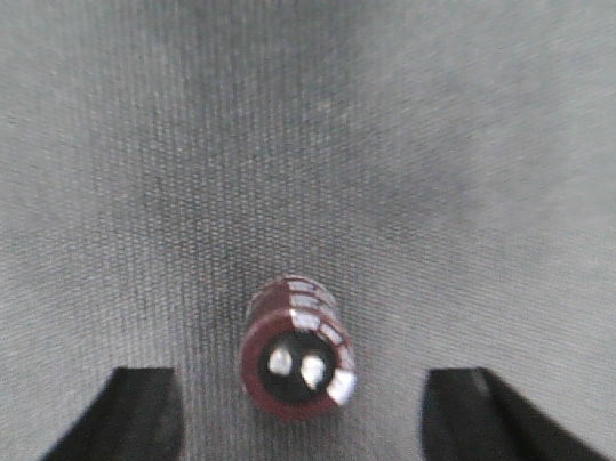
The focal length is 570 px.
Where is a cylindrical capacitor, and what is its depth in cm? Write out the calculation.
Pixel: (297, 365)
Opposite edges: (241, 367), (344, 329)
Apparent size = √((344 - 241)² + (367 - 329)²) = 110 px
Actual size ≈ 2.5 cm
Depth = focal length · actual size / apparent size = 570 · 2.5 / 110 = 13.0 cm
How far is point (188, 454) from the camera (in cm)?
17.8
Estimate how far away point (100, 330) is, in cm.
17.1
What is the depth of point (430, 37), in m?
0.158
